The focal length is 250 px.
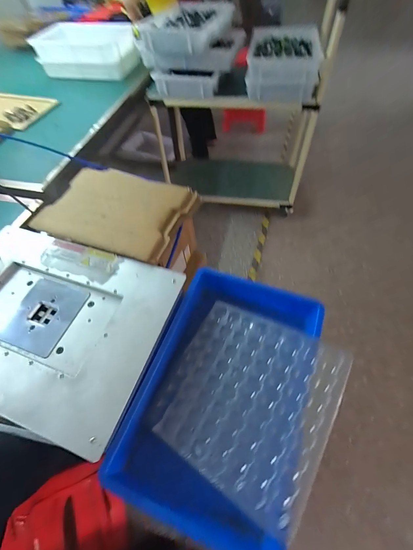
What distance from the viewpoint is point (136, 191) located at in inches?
27.10

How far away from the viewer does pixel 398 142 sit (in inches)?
63.82

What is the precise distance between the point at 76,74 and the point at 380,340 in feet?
6.276

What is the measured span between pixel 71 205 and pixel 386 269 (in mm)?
1364

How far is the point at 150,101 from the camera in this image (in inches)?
49.14

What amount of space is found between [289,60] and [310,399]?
48.33 inches

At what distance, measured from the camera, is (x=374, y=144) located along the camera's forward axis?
1672 mm

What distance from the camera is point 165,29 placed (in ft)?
3.406

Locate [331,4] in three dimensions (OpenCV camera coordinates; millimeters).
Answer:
(507, -1102, 1038)

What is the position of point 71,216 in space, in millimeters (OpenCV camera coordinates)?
(-349, -151, 658)

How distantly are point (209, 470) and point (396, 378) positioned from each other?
98.5 cm

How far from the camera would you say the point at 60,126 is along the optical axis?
3.272ft

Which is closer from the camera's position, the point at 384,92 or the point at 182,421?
the point at 182,421

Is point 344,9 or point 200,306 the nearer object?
point 200,306

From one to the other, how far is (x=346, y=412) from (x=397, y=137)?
65.55 inches

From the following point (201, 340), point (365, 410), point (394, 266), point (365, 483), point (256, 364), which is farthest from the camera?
point (394, 266)

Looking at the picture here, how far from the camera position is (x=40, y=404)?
422 millimetres

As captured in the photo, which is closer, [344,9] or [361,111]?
[344,9]

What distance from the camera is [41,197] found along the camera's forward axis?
0.806 meters

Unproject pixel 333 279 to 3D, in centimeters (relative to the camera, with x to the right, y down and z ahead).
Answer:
(67.2, 2.3, 134.7)

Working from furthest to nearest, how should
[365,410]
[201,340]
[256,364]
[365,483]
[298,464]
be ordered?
[365,410] → [365,483] → [201,340] → [256,364] → [298,464]

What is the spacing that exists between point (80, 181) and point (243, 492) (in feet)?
2.609

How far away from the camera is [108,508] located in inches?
30.86
